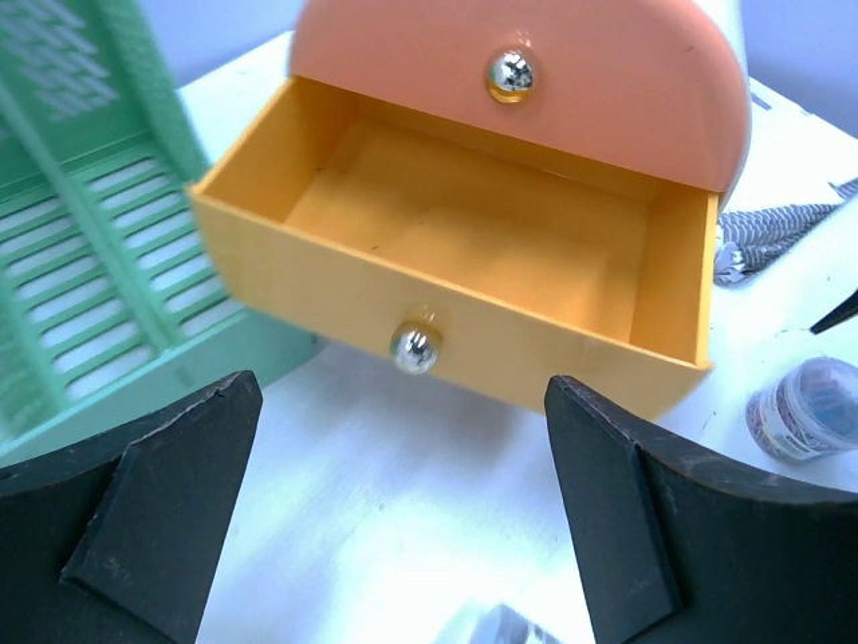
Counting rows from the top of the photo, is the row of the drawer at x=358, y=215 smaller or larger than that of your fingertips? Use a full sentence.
The row number is smaller for the drawer at x=358, y=215.
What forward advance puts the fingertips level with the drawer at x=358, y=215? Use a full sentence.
The approach depth from the fingertips to the drawer is about 166 mm.
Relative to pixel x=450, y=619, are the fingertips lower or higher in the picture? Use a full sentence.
The fingertips are higher in the picture.
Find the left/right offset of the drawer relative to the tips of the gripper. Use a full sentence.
The left/right displacement of the drawer relative to the tool tip is 31 mm to the left.
